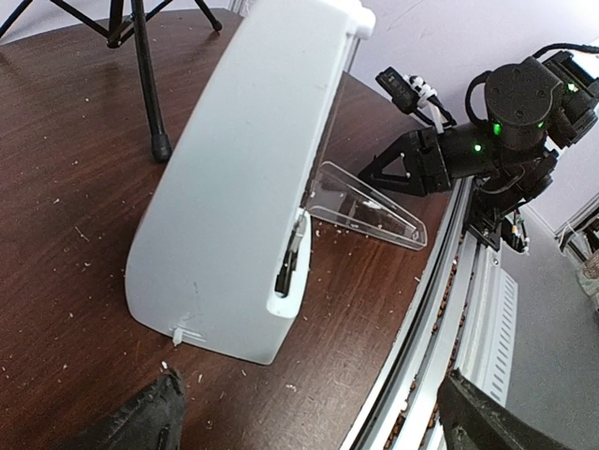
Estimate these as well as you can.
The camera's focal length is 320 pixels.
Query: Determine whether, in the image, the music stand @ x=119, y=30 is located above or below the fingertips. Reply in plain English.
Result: The music stand @ x=119, y=30 appears above the fingertips in the image.
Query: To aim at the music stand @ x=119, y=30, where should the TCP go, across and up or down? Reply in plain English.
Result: Along its own axes, the gripper should go toward the music stand by 22.6 centimeters to the left and 18.9 centimeters up.
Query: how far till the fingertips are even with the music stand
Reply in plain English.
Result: Projected onto the approach axis, the distance from the fingertips to the music stand comes to 27.7 centimeters.
